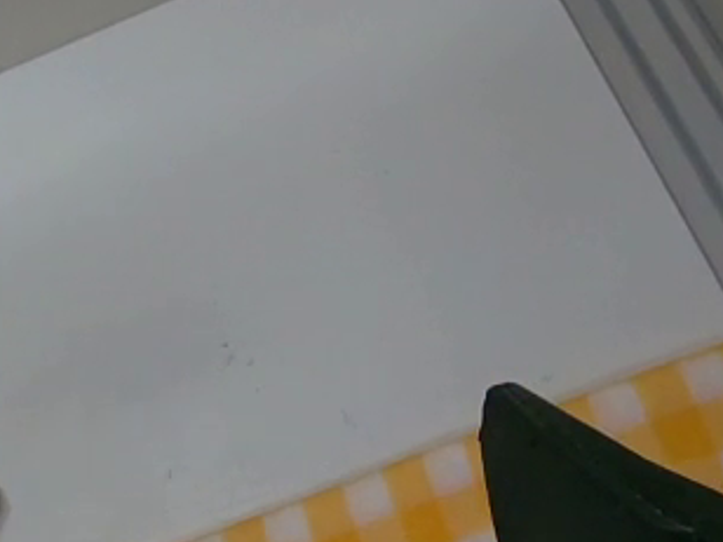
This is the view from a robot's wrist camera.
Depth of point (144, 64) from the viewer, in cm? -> 67.4 cm
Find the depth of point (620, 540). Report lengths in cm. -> 9.4 cm
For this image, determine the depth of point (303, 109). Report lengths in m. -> 0.642 m
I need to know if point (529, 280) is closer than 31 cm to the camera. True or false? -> false
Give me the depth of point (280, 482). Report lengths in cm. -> 55.4 cm
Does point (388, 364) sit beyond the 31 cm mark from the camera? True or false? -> true
